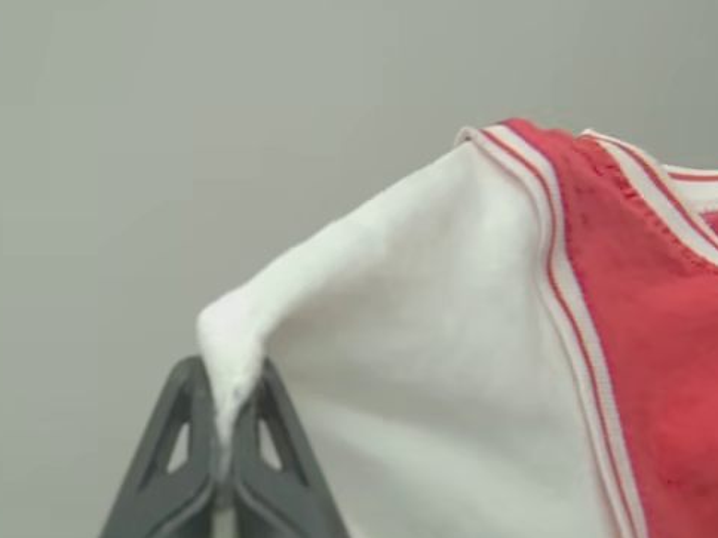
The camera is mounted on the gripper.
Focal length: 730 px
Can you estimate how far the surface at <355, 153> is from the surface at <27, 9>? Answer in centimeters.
around 25.3 centimeters

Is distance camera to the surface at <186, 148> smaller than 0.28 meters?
no

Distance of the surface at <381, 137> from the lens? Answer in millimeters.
around 575 millimeters

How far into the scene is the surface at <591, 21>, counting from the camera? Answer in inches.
around 25.6 inches

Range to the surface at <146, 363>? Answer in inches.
around 20.0 inches

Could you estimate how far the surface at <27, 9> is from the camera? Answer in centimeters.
around 44.3 centimeters

